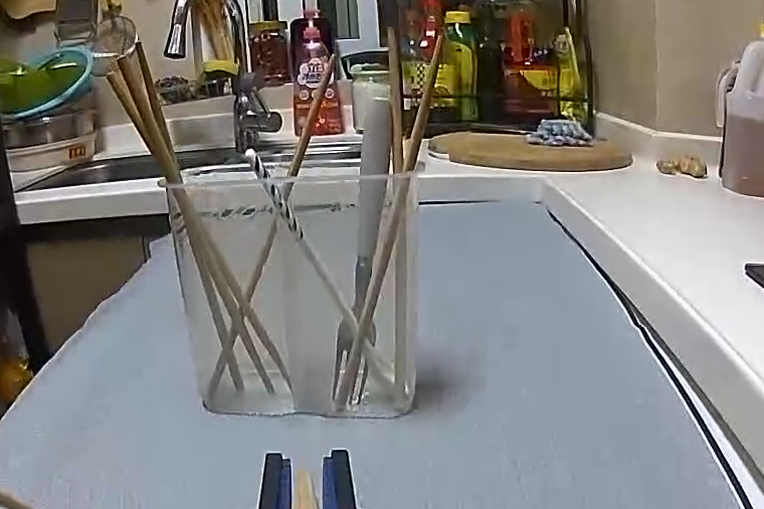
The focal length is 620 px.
Can the hand, opened 7 centimetres, get around the small bin at [291, 357]? No
Quick one: depth of the small bin at [291, 357]? Say it as you would aloud. Thirty-eight centimetres
